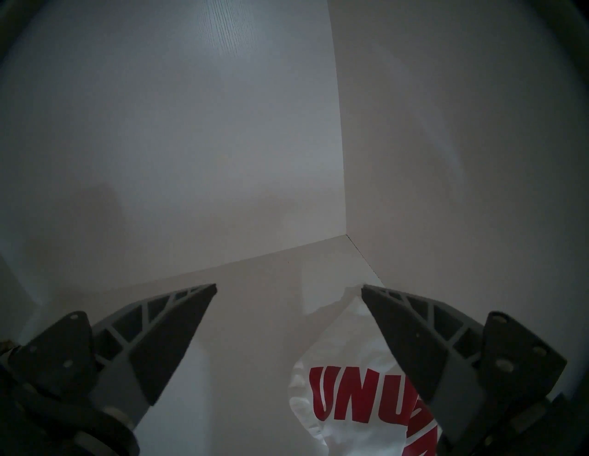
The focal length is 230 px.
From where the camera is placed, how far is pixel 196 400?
0.928 ft

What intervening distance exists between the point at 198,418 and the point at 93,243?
1.426 feet

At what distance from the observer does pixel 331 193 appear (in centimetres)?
49.4

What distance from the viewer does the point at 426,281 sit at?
285 millimetres

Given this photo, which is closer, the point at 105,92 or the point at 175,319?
the point at 175,319

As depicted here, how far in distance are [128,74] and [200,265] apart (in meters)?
0.416

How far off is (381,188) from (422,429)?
30.9 cm

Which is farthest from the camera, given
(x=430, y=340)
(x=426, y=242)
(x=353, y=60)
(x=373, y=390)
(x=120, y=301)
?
(x=120, y=301)

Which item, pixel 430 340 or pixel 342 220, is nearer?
pixel 430 340

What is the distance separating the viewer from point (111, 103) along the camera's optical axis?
0.327m

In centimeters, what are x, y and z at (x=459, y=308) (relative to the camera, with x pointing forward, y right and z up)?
(23.1, 19.4, -9.7)

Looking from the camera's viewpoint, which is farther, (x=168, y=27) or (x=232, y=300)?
(x=232, y=300)

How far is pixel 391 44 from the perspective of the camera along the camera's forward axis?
22.2cm

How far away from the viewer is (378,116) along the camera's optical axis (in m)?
0.300

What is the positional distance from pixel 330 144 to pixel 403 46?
23.6cm

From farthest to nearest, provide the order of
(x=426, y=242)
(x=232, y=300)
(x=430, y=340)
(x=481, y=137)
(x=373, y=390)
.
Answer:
(x=232, y=300), (x=426, y=242), (x=373, y=390), (x=481, y=137), (x=430, y=340)

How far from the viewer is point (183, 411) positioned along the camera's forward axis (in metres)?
0.270

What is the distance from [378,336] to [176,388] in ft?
1.058

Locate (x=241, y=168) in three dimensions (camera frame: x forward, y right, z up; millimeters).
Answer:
(432, -96, 111)

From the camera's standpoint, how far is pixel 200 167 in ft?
1.365

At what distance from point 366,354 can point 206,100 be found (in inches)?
18.86

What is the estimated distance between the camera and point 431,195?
241 mm

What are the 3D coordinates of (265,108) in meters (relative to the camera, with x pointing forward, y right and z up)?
(0.386, -0.045, 0.207)
